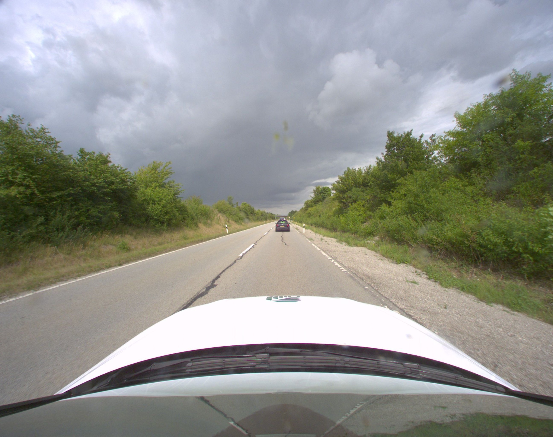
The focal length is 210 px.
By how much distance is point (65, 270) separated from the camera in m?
7.29

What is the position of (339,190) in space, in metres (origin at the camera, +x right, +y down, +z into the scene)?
(7.06, -3.19, 24.59)

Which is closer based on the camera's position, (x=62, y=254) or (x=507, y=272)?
(x=507, y=272)

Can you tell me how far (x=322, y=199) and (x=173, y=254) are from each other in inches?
1707

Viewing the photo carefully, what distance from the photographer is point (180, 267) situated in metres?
6.78

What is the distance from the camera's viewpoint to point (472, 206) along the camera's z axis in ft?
26.3

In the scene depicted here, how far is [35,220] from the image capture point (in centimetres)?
855

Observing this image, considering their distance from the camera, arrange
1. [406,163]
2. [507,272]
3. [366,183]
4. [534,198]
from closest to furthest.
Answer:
[507,272] → [534,198] → [406,163] → [366,183]

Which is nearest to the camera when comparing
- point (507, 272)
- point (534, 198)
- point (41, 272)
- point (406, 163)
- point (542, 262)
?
point (542, 262)

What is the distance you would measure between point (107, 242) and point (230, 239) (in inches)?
293

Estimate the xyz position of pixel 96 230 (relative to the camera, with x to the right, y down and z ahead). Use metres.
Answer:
(-10.01, 0.73, 11.26)

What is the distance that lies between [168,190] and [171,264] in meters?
14.6

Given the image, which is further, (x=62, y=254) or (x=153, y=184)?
(x=153, y=184)

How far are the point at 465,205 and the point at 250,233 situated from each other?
59.9 feet

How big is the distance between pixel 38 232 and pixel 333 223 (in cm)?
2096

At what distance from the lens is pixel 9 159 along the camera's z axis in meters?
8.04

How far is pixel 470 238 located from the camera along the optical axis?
6.07 metres

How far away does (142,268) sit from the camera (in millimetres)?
6911

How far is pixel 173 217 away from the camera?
19.4 meters

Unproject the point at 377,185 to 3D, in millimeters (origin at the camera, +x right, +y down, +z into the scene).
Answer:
(7668, -2468, 16347)

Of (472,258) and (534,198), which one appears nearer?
(472,258)

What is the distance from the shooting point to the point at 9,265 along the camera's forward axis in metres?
6.95

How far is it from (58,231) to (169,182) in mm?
13052
